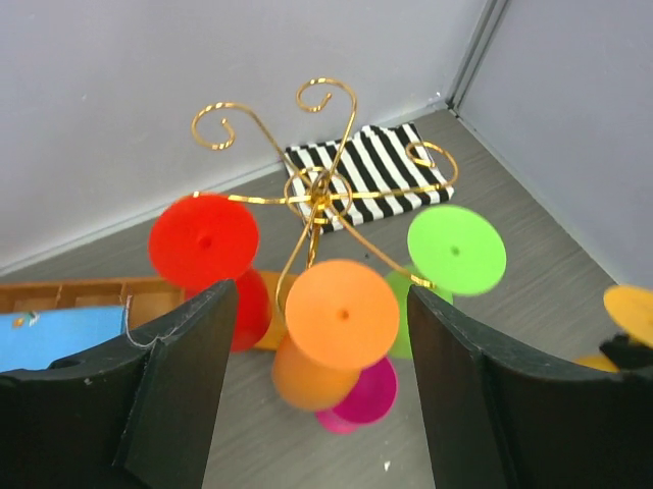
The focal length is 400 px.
the spot at (268, 458) depth ... 513 mm
closer to viewer the spot at (325, 257) vs the spot at (182, 358) ... the spot at (182, 358)
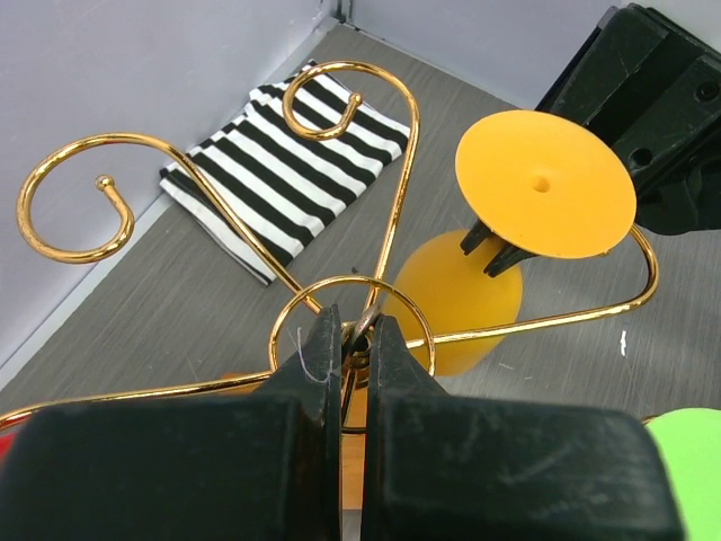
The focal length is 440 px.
the spot at (455, 291) depth ... 237 mm
closer to viewer the spot at (436, 78) vs the spot at (113, 86) ... the spot at (113, 86)
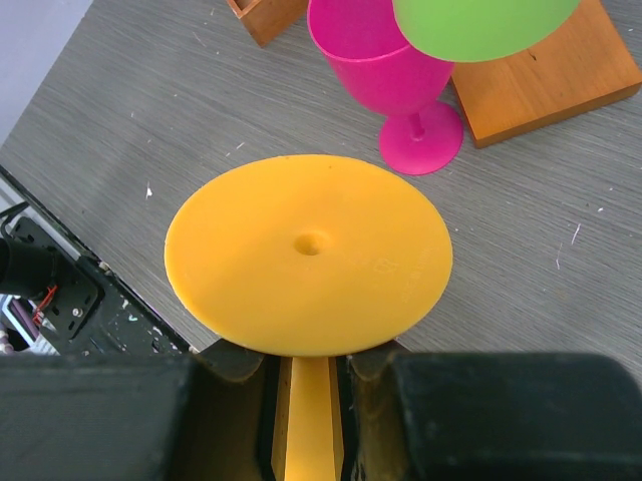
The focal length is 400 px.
the spot at (219, 268) depth ... 97 mm
closer to viewer the spot at (517, 186) vs the spot at (100, 39) ... the spot at (517, 186)
